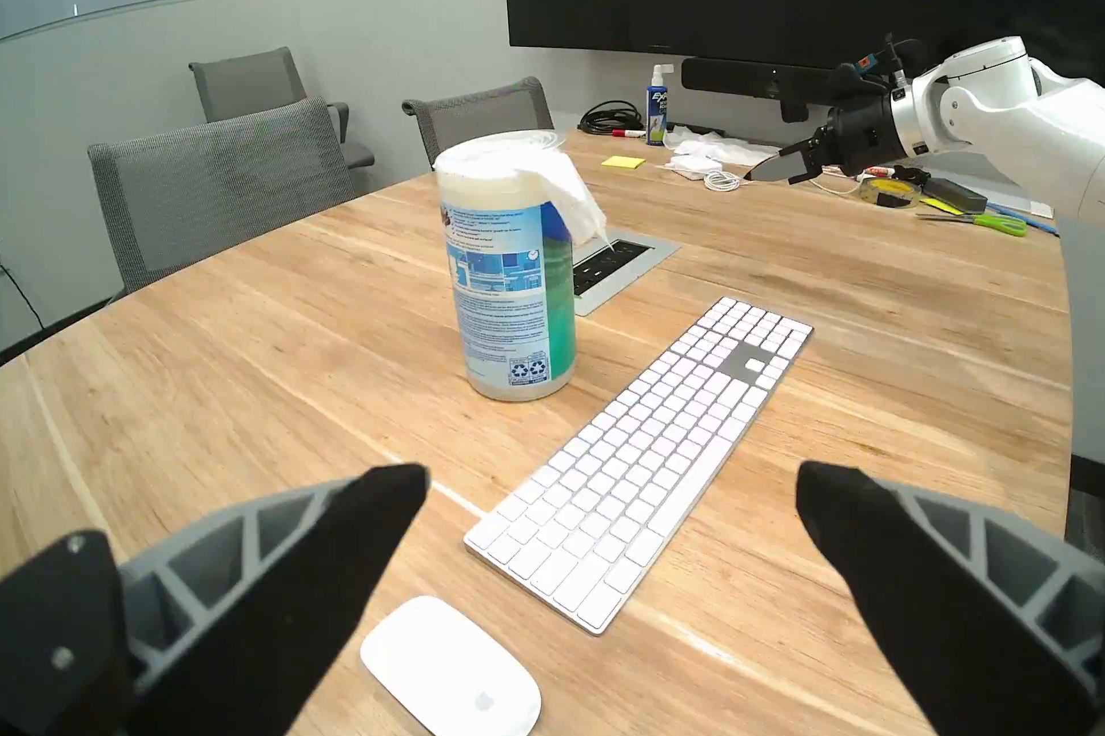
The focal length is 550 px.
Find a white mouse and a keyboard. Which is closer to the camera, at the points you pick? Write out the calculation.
White mouse: at (439, 664), depth ≈ 28.5 cm
Keyboard: at (592, 519), depth ≈ 38.4 cm
Compare the depths: 28.5 < 38.4
Closer: white mouse
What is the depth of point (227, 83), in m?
2.021
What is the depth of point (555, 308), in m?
0.471
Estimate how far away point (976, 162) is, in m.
1.170
